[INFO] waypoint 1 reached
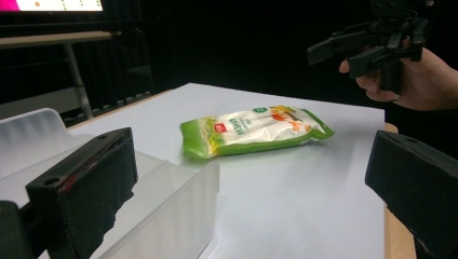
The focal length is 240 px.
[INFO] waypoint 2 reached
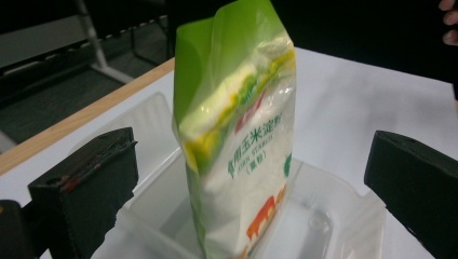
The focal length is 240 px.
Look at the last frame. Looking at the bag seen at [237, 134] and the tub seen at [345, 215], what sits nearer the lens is the bag.
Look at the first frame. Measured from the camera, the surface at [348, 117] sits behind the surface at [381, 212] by twenty-two centimetres.
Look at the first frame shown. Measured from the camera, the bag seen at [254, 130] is thirty-five centimetres away.
